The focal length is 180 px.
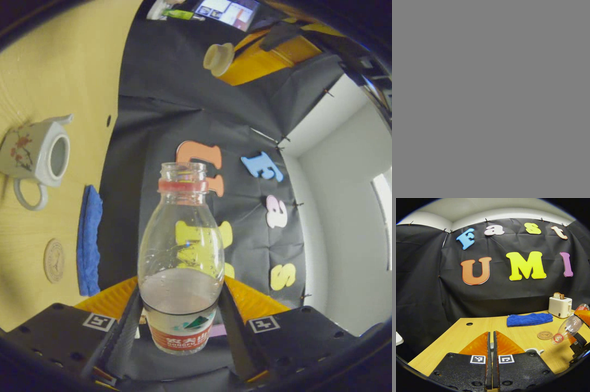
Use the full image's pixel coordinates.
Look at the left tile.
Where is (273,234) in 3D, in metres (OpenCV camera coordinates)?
(0.497, 0.276, 1.021)

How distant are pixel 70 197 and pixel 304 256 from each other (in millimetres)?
1451

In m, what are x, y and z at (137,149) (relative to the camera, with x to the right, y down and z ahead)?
(-0.293, -0.270, 0.833)

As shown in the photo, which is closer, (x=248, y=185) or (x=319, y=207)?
(x=248, y=185)

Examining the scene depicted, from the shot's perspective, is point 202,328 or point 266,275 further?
point 266,275

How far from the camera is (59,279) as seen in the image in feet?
0.850

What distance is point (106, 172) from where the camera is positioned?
0.722m

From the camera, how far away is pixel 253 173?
1.185m

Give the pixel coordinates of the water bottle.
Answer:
[180, 256]

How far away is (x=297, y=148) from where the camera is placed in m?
2.128

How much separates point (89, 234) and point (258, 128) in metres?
1.499

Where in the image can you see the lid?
[218,58]

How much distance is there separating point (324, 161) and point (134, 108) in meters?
2.455

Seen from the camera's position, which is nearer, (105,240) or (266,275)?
(105,240)

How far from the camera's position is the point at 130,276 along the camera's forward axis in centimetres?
59.7

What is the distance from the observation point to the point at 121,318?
0.067 meters

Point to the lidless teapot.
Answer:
(33,155)

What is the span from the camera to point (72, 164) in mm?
400

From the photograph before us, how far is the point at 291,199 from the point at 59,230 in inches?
57.78

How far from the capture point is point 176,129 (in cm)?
99.4
